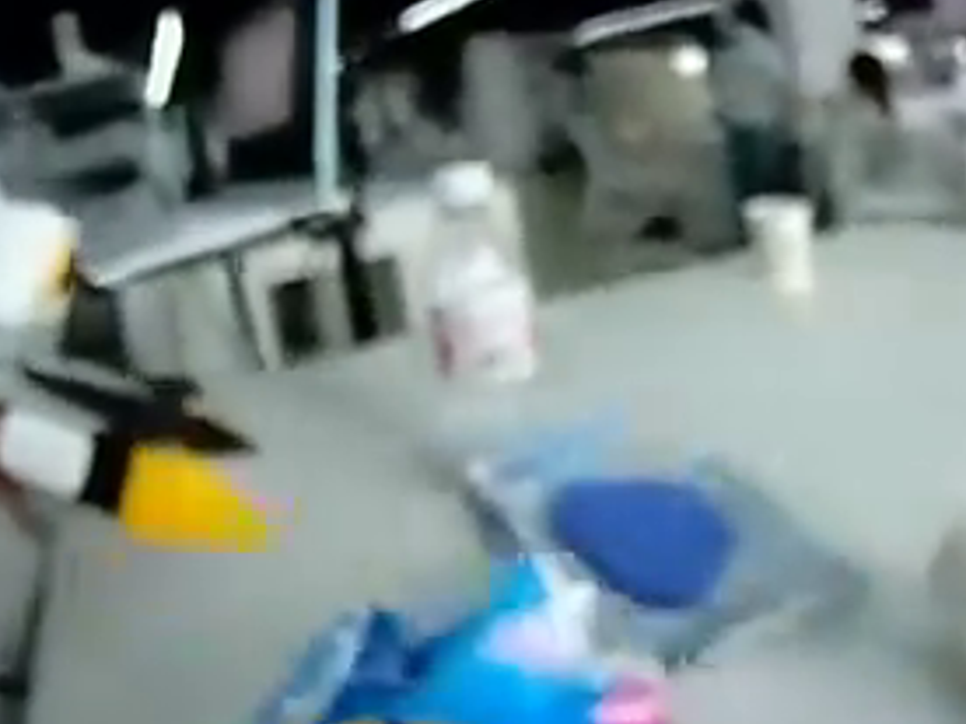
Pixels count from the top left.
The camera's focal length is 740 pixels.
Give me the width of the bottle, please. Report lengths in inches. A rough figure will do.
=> 2 in
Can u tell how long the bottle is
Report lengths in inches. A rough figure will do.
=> 5 in
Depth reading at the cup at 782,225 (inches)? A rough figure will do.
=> 27 in
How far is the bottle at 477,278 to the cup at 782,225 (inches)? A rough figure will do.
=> 19 in
